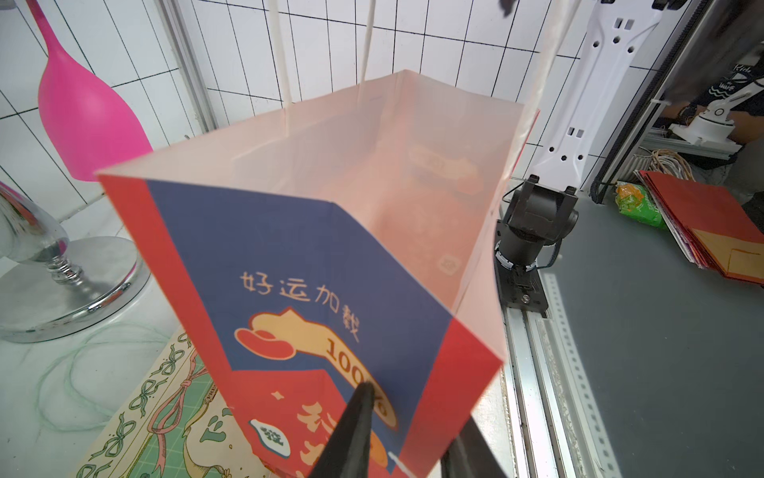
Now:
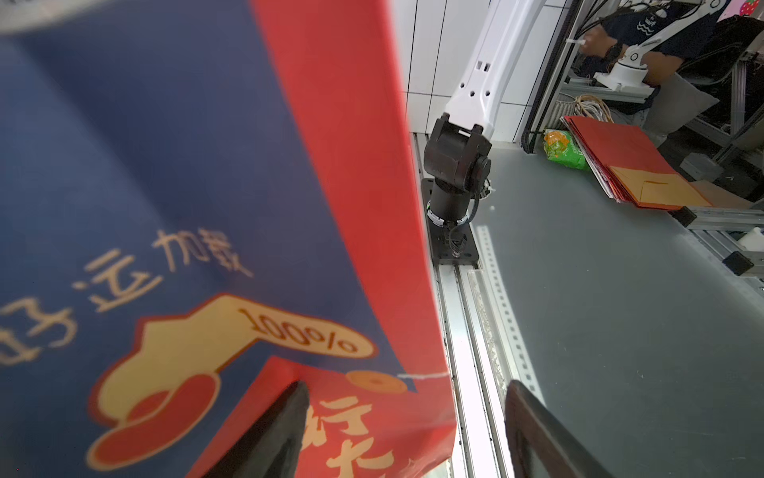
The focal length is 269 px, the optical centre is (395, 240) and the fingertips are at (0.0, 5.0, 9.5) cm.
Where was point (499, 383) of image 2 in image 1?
[572, 441]
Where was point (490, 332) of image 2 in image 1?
[560, 385]
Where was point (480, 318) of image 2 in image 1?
[550, 370]
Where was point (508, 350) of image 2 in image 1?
[580, 408]
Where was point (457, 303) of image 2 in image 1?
[526, 349]
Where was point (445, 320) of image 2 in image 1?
[514, 364]
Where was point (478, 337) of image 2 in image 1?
[548, 389]
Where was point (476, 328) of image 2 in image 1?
[546, 379]
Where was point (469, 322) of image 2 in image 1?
[538, 372]
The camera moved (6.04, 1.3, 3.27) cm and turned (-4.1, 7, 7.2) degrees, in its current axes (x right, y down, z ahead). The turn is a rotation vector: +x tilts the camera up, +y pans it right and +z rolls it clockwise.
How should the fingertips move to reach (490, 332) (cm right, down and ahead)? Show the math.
Match in image 1: (560, 385)
Lens distortion: small
With the camera's turn undone = (560, 385) rotated by (4.1, -7, -7.2) degrees = (527, 335)
Shift in x = 527 - 490 = 37 px
Pixels from centre = 527 - 395 = 132 px
Depth = (focal length * move right - pixels from centre * move ahead) / shift = (269 * 6.04 - 132 * 3.27) / 37 = (1624.76 - 431.64) / 37 = 1193.12 / 37 = 32.2 cm
Right of the camera: about 11.3 cm
Down from the camera: about 10.3 cm
Offset = (right, down, depth) - fingertips = (11.3, 10.3, 32.2) - (0.0, 5.0, 9.5) = (11.3, 5.3, 22.7) cm
Between the fingers? no
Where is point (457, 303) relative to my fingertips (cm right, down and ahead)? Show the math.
Match in image 1: (526, 349)
Lens distortion: small
With the camera's turn undone = (526, 349) rotated by (4.1, -7, -7.2) degrees = (495, 308)
Shift in x = 495 - 457 = 38 px
Pixels from centre = 495 - 395 = 100 px
Depth = (focal length * move right - pixels from centre * move ahead) / shift = (269 * 6.04 - 100 * 3.27) / 38 = (1624.76 - 327) / 38 = 1297.76 / 38 = 34.2 cm
Right of the camera: about 7.9 cm
Down from the camera: about 7.6 cm
Offset = (right, down, depth) - fingertips = (7.9, 7.6, 34.2) - (0.0, 5.0, 9.5) = (7.9, 2.6, 24.7) cm
Between the fingers? no
